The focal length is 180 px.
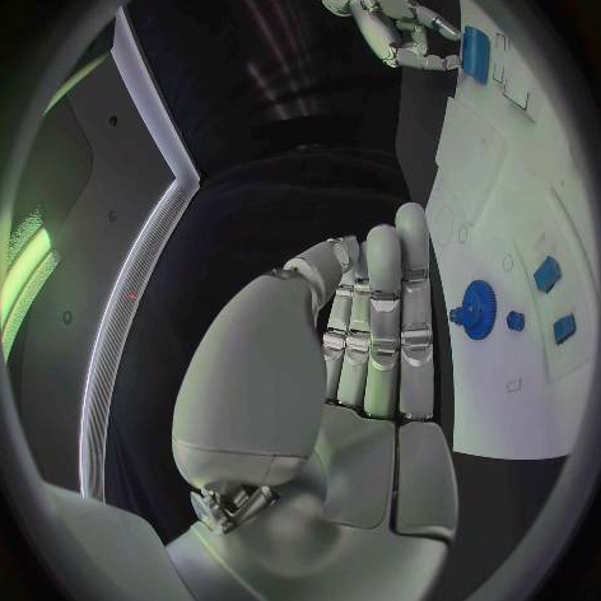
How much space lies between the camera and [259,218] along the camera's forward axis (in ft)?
2.75

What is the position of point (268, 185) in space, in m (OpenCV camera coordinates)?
(-0.197, -0.559, 0.942)

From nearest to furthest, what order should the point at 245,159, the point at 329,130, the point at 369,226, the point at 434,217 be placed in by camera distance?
the point at 434,217, the point at 369,226, the point at 329,130, the point at 245,159

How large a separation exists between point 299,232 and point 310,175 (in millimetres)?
364

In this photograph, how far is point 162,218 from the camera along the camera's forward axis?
1.12 meters

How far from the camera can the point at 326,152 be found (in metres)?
0.93

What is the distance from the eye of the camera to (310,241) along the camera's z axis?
0.69 meters

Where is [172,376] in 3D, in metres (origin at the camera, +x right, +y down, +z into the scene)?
(-0.594, 0.279, 0.636)

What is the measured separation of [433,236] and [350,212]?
0.45 metres

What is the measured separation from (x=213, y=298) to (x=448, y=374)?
83.0cm

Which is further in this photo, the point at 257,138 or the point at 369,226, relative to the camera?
the point at 257,138

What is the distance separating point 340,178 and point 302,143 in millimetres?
475

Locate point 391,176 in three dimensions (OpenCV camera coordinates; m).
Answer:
(0.460, -0.507, 0.713)

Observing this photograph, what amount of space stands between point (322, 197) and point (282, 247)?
0.29m

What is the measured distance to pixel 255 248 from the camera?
75.5 cm

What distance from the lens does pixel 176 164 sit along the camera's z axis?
3.891ft

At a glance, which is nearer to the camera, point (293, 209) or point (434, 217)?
point (434, 217)

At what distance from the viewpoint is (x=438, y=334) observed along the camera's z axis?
0.26 metres

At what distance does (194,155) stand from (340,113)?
4.548 ft

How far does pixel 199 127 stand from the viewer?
3.622ft

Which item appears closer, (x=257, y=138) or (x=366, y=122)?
(x=366, y=122)

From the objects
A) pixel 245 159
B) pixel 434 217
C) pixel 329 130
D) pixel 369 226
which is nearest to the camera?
pixel 434 217

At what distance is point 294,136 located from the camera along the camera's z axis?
100.0cm
